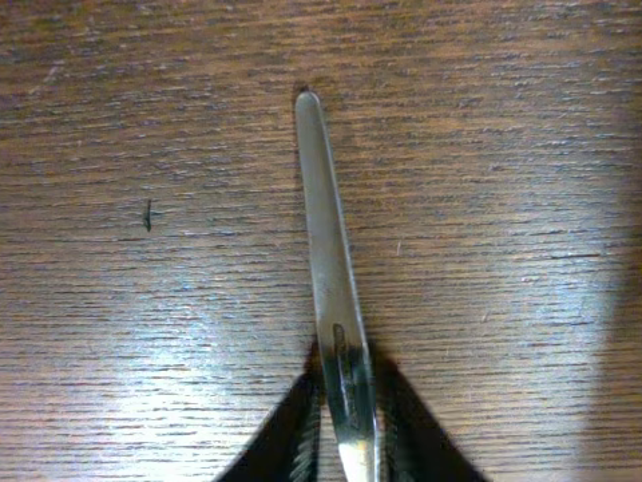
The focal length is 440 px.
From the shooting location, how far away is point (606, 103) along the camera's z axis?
6.6 cm

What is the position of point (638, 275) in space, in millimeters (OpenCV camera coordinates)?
(61, 6, 78)

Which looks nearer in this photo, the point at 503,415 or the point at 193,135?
the point at 193,135

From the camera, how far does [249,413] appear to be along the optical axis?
0.337 ft

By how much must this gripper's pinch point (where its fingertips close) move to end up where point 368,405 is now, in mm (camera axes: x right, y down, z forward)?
(4, 3, 1)

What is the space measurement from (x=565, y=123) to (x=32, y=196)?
95 mm

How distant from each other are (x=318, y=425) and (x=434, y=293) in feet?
0.12

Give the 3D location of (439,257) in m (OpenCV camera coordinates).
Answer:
(0.022, 0.003, 0.081)

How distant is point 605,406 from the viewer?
0.302 feet

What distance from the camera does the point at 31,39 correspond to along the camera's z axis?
7.2 cm

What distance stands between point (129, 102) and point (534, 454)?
0.377 ft

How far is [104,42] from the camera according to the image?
0.07 meters

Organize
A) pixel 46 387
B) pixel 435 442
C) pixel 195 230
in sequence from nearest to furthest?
pixel 435 442 → pixel 195 230 → pixel 46 387

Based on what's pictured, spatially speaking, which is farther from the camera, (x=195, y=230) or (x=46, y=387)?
(x=46, y=387)

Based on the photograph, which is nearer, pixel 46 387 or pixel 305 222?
pixel 305 222

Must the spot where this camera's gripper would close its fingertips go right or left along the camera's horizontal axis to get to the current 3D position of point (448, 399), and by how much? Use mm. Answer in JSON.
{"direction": "right", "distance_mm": 22}

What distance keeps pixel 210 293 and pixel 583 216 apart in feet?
0.24

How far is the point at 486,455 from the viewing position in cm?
10.2

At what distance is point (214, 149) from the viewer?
7.6 cm

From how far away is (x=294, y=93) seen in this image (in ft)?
0.23

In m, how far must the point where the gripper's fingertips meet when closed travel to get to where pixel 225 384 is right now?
0.03

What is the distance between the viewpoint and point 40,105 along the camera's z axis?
76mm

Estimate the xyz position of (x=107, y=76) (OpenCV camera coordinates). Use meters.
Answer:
(-0.034, -0.026, 0.073)

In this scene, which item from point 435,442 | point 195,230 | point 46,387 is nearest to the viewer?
point 435,442

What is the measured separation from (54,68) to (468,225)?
7.4 centimetres

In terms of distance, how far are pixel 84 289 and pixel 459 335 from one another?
0.08 meters
